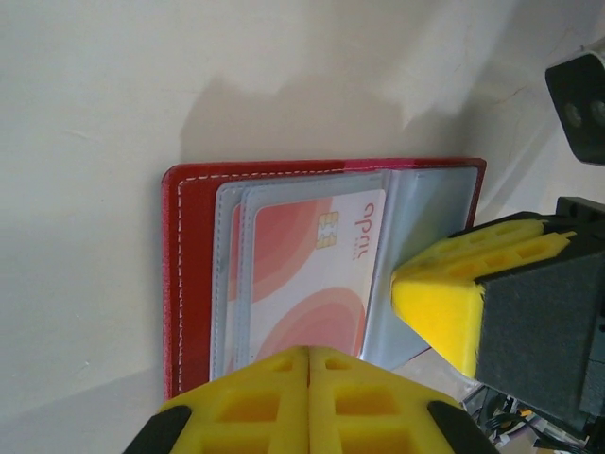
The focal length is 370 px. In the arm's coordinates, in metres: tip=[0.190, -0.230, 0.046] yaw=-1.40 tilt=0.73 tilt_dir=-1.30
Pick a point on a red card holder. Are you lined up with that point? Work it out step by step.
Red card holder: pixel (190, 184)
Where the gripper would land if it went straight down: (257, 324)
Error right in the image ≈ -0.015 m
Error up in the image ≈ 0.045 m
Image right, in the arm's axes = (cos(yaw), sin(yaw)) = (cos(-1.40), sin(-1.40)) = (0.170, -0.985)
Image up, in the arm's axes = (-sin(yaw), cos(yaw)) = (0.985, 0.170)
Move = error right · image right + error up · image up = -0.015 · (0.170, -0.985) + 0.045 · (0.985, 0.170) = (0.042, 0.022) m
New position = tip + move = (0.190, -0.230) + (0.042, 0.022) = (0.232, -0.208) m
Length of the move = √(0.042² + 0.022²) = 0.047 m
Lined up (within 0.02 m)? 0.047 ≥ 0.02, so no
